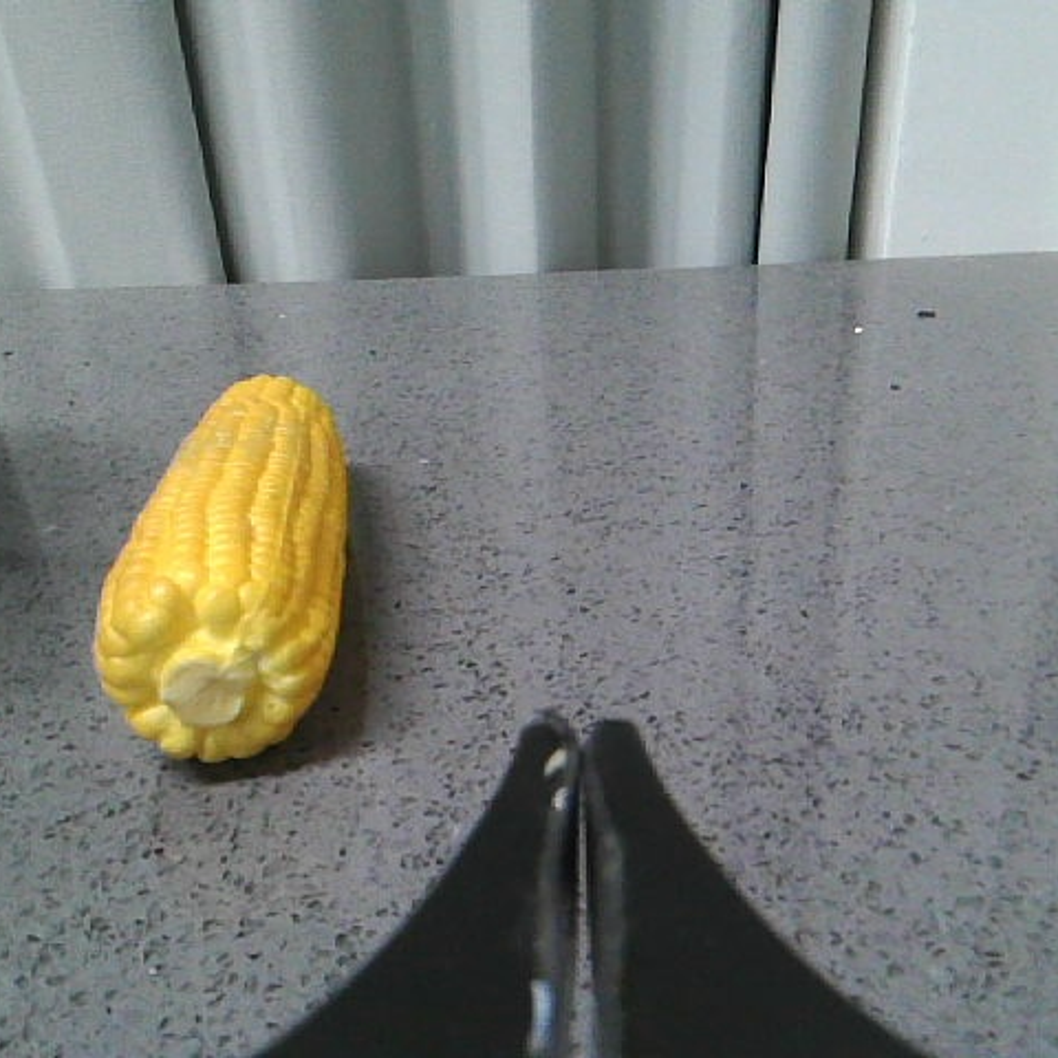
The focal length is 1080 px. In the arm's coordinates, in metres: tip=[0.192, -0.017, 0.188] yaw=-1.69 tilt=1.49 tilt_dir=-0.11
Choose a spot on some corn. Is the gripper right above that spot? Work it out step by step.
Corn: pixel (223, 589)
Where the gripper would land: below the picture
Gap right in the picture ≈ -0.072 m
Gap up in the picture ≈ 0.100 m
Picture right, in the arm's axes = (cos(yaw), sin(yaw)) = (cos(-1.69), sin(-1.69)) = (-0.119, -0.993)
Picture up, in the arm's axes = (-sin(yaw), cos(yaw)) = (0.993, -0.119)
Move = gap right · picture right + gap up · picture up = -0.072 · (-0.119, -0.993) + 0.100 · (0.993, -0.119) = (0.108, 0.060) m
Target = tip + move = (0.192, -0.017) + (0.108, 0.060) = (0.300, 0.043) m
Length of the move = √(0.108² + 0.060²) = 0.124 m
Lined up (within 0.02 m)? 0.124 ≥ 0.02, so no
